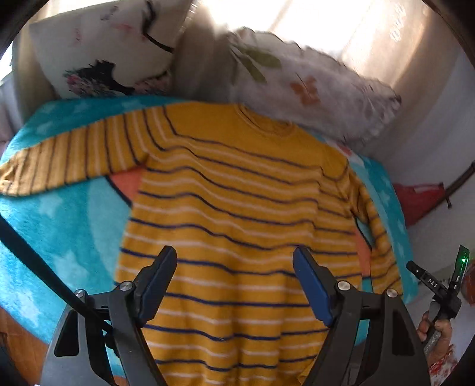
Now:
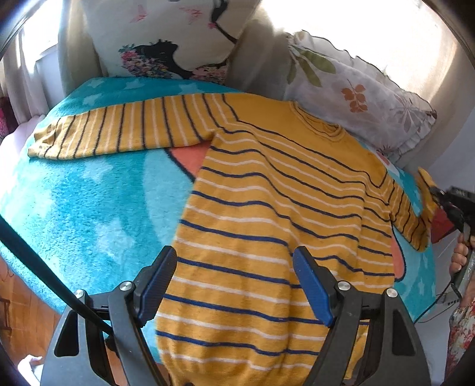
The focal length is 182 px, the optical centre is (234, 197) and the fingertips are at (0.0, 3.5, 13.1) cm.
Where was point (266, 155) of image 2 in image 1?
[201, 170]
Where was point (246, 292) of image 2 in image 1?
[187, 313]
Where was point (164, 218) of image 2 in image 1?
[107, 248]
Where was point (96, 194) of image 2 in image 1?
[52, 228]
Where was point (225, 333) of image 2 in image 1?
[175, 351]
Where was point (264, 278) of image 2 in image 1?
[202, 300]
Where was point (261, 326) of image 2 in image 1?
[206, 344]
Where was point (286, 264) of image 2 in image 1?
[223, 286]
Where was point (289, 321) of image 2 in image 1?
[234, 338]
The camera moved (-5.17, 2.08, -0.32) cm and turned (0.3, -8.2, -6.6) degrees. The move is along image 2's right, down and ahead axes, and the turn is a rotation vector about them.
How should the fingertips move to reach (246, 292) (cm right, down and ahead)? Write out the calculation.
In image 1: (187, 313)
Lens distortion: too large to triangulate
Depth by eye ≈ 16.6 cm
Right of the camera ≈ 1.2 cm
Down from the camera ≈ 9.6 cm
From the fingertips = (right, down, depth) - fingertips = (1.2, 9.6, 16.6) - (0.0, 3.5, 13.1) = (1.2, 6.1, 3.5) cm
If I closed now, would that point be between the fingertips? no
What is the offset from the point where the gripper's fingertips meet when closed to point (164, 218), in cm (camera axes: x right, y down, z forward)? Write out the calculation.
In image 1: (107, 248)
Lens distortion: too large to triangulate
Depth by eye ≈ 20.0 cm
Right of the camera ≈ -8.3 cm
Down from the camera ≈ 2.5 cm
From the fingertips = (right, down, depth) - fingertips = (-8.3, 2.5, 20.0) - (0.0, 3.5, 13.1) = (-8.3, -1.0, 6.9) cm
If I closed now, would that point be between the fingertips? no
